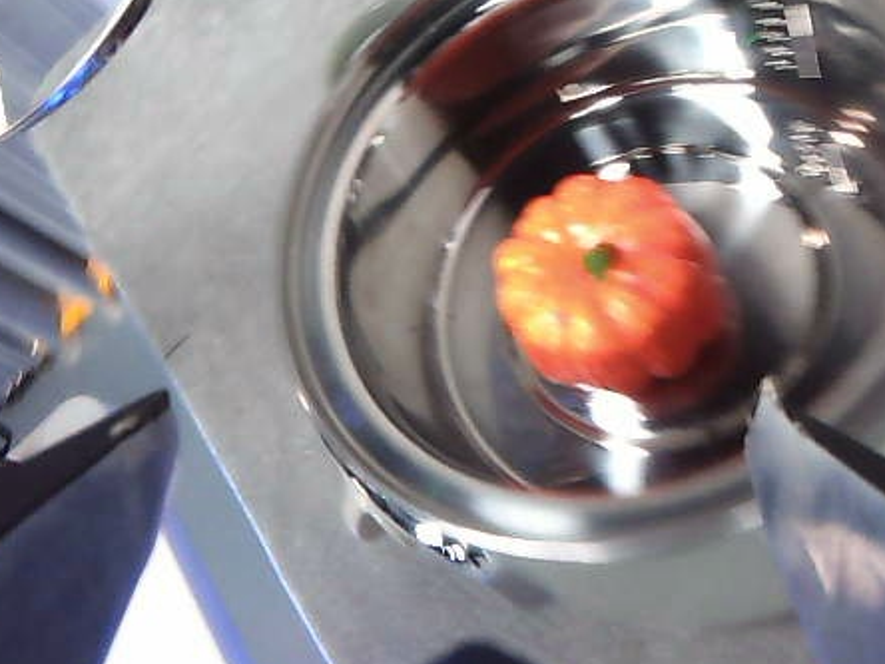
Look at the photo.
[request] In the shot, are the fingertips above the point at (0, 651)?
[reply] Yes
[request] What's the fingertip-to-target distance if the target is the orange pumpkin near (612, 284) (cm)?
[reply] Around 17 cm
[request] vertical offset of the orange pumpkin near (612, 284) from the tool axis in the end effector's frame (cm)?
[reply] Down by 5 cm
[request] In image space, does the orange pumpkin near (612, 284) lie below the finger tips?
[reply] No
